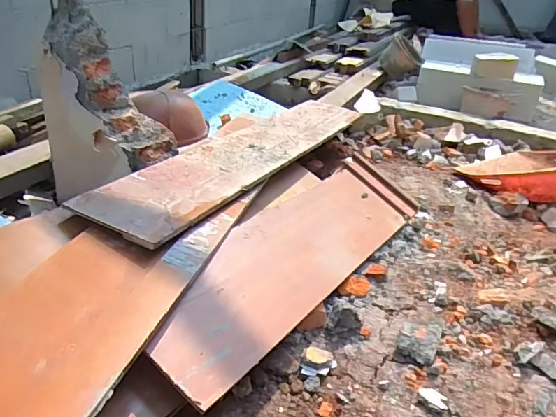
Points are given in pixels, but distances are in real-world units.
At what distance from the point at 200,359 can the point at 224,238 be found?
303mm

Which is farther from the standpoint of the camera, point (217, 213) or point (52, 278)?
point (217, 213)

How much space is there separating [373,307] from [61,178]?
39.95 inches

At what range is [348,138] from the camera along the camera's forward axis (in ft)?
7.540

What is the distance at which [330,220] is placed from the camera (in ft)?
4.135

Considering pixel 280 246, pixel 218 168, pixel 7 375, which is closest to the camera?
pixel 7 375

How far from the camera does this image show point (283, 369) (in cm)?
91.1

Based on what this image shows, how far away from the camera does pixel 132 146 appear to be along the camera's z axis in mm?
1290

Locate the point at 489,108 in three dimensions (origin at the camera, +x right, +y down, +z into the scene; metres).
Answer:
(1.103, -0.526, 2.488)

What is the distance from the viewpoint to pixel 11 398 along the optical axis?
0.564m

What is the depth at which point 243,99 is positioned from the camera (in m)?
2.169

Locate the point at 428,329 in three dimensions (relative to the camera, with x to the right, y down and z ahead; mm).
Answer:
(309, 250, 971)

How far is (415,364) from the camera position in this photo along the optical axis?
943mm

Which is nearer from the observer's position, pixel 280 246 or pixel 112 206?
pixel 112 206

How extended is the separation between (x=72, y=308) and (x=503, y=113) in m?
2.393

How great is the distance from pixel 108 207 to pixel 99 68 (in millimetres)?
540

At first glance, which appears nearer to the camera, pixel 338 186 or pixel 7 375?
pixel 7 375

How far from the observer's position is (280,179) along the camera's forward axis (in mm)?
1412

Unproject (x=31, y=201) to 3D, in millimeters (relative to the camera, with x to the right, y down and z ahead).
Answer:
(-728, -22, 1317)

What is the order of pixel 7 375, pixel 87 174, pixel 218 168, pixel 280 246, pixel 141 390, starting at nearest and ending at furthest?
pixel 7 375 < pixel 141 390 < pixel 280 246 < pixel 218 168 < pixel 87 174

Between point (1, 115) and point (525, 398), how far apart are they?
5.644 feet

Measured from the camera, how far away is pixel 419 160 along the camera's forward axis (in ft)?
7.041

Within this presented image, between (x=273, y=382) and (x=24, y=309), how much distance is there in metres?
0.470
